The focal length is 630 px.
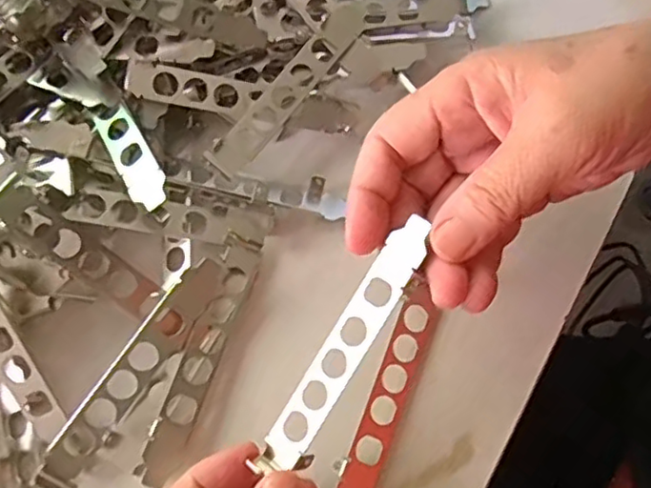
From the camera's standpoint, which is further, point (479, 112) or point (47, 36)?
point (47, 36)

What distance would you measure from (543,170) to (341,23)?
0.163 meters

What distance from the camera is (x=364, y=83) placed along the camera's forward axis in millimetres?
346

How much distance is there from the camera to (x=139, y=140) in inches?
11.95

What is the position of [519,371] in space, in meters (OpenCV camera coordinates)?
(0.097, 0.063, 0.311)

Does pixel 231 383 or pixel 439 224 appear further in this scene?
pixel 231 383

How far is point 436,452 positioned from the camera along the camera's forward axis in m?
0.300

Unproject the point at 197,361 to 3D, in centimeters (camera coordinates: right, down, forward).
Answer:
(-6.1, 5.6, 30.8)

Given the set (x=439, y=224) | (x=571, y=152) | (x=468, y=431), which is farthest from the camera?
(x=468, y=431)

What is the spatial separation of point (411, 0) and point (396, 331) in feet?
0.614

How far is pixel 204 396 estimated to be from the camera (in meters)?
0.304

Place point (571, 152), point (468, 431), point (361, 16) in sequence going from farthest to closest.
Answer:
point (361, 16)
point (468, 431)
point (571, 152)

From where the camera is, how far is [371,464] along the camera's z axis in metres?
0.294

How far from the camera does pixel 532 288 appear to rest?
1.072 ft

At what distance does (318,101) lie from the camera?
33.3 cm

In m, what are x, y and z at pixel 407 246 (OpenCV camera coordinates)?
(0.034, 0.001, 0.258)

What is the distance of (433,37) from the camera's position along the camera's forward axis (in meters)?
0.346

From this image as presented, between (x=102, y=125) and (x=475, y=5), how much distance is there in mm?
221

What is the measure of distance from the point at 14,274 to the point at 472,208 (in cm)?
22.0

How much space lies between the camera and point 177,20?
32.5 cm

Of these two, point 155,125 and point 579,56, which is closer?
point 579,56

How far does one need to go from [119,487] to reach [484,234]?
205 mm

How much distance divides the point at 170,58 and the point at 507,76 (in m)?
0.182
